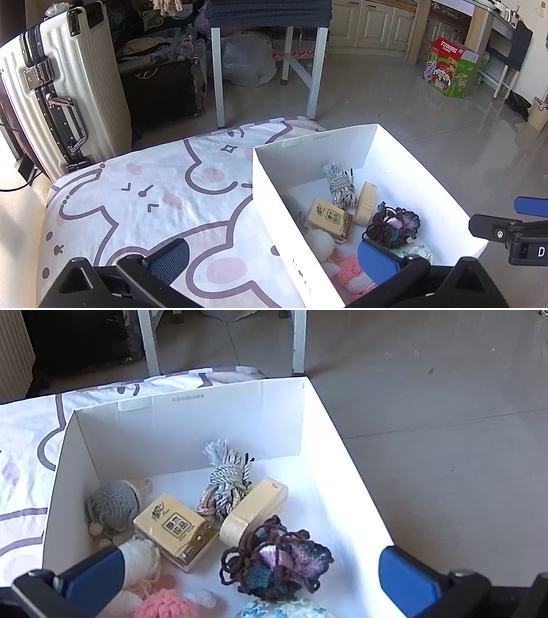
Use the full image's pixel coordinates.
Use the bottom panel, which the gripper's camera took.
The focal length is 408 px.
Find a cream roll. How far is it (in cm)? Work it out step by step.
Pixel: (255, 513)
Edge pixels: (226, 544), (281, 483)
Apparent span = √((281 - 226)² + (544 - 483)²) = 82 px
Physical span ≈ 8.5 cm
Distance from the camera = focal length × physical span / apparent span = 408 × 8.5 / 82 = 42.3 cm
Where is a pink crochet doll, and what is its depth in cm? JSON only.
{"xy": [167, 614], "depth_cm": 30.9}
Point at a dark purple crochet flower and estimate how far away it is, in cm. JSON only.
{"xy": [274, 563], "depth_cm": 34.1}
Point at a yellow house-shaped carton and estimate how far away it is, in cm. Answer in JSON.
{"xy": [173, 527], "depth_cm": 39.0}
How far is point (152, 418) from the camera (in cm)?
43.2
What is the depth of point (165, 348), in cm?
106.6
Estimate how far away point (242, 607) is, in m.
0.357
